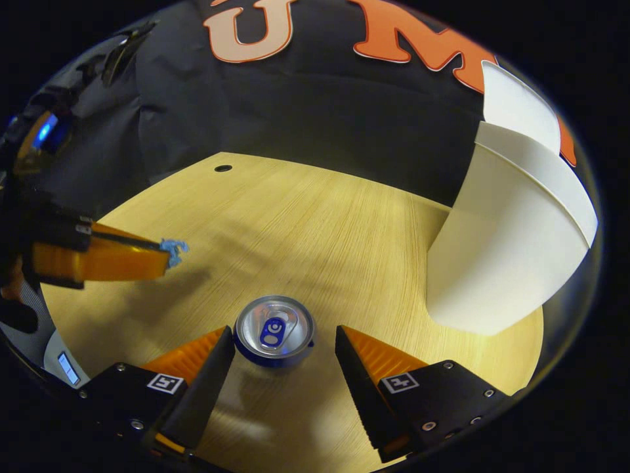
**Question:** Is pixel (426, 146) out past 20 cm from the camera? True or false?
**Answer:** True.

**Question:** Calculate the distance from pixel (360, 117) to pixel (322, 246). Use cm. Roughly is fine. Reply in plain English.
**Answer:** ~35 cm

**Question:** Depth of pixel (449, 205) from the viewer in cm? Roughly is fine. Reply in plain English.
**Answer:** Depth: 50 cm.

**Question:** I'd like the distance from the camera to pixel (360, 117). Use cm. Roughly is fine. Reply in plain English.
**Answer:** It's 40 cm away.

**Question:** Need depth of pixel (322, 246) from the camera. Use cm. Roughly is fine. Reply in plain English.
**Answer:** That's 31 cm.

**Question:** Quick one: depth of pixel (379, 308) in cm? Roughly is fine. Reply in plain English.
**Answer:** The camera is 24 cm from pixel (379, 308).

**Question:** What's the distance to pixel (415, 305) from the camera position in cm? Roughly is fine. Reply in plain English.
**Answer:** I'd estimate 25 cm.

